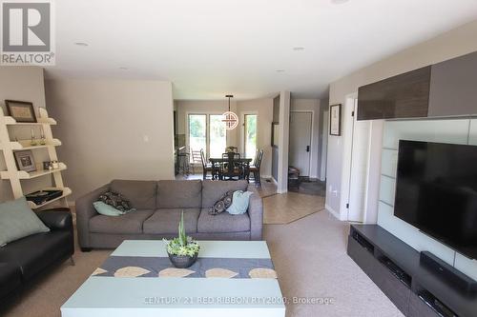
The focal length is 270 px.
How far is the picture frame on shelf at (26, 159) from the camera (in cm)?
348.6
